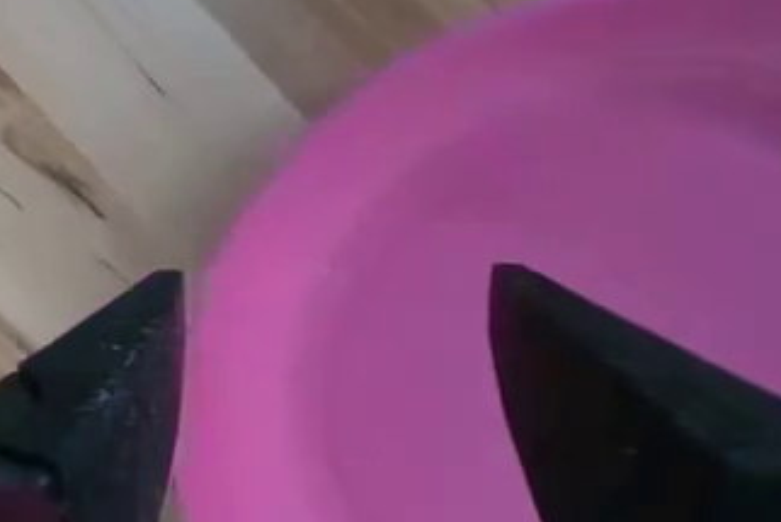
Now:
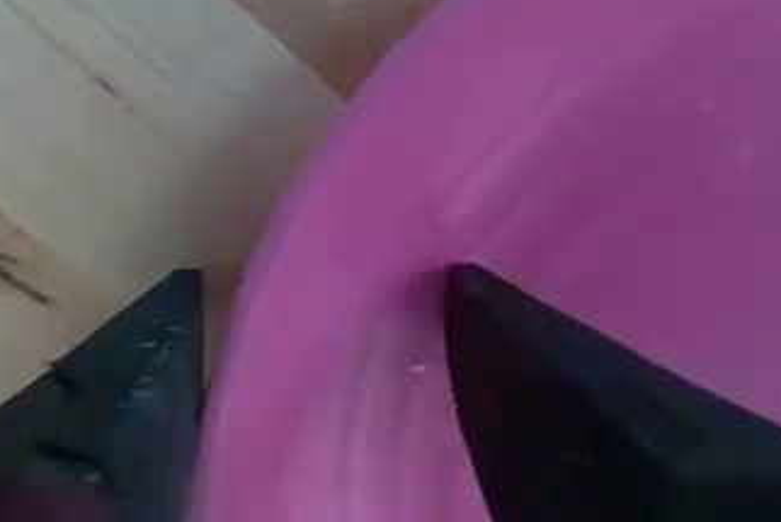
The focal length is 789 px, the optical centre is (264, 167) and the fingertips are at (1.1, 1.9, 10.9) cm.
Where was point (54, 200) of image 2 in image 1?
[117, 154]
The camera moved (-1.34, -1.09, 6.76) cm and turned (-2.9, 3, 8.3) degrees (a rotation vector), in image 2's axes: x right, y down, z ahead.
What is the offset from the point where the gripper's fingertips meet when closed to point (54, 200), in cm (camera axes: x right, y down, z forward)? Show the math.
Match in image 1: (117, 154)
Lens distortion: small
With the camera's turn undone = (117, 154) rotated by (2.9, -3, -8.3) degrees = (70, 138)
Disparity in y = 138 - 200 = -62 px
Pixels from centre = 138 - 167 = -29 px
Depth = (focal length · move down - pixels from centre · move ahead) / disparity = (789 · (-1.09) - (-29) · 6.76) / (-62) = (-860.01 - (-196.04)) / (-62) = -663.97 / (-62) = 10.7 cm
Right of the camera = (x - centre x) · depth / focal length = (54 - 264) · 10.7 / 789 = -2.8 cm
Down from the camera = (y - centre y) · depth / focal length = (200 - 167) · 10.7 / 789 = 0.4 cm
From the fingertips = (right, down, depth) - fingertips = (-2.8, 0.4, 10.7) - (1.1, 1.9, 10.9) = (-3.9, -1.5, -0.2) cm
Between the fingers? maybe
